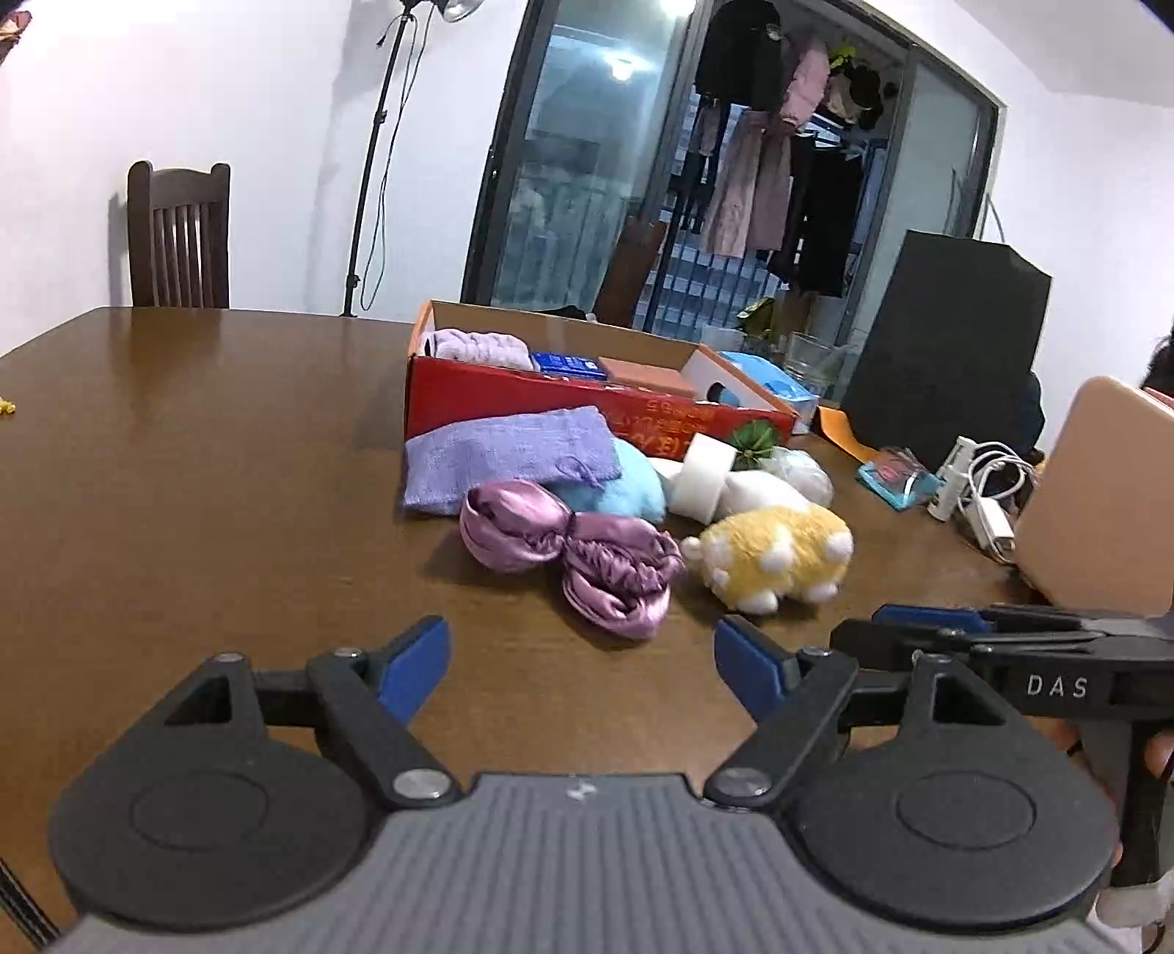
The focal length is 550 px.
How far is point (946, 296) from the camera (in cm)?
56.6
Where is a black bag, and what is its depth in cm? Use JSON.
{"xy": [947, 353], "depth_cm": 56.2}
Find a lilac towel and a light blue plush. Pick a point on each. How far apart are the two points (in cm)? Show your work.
Lilac towel: at (507, 456), depth ~ 33.0 cm
Light blue plush: at (632, 485), depth ~ 35.5 cm
Difference in the image plane ~ 7.9 cm
Depth difference = 35.5 - 33.0 = 2.5 cm
Distance = sqrt(difference in the image plane**2 + depth difference**2) = sqrt(7.9**2 + 2.5**2) = 8.3 cm
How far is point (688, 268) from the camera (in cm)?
351.7
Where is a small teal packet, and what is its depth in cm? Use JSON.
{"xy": [899, 478], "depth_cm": 54.1}
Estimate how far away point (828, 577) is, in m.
0.309
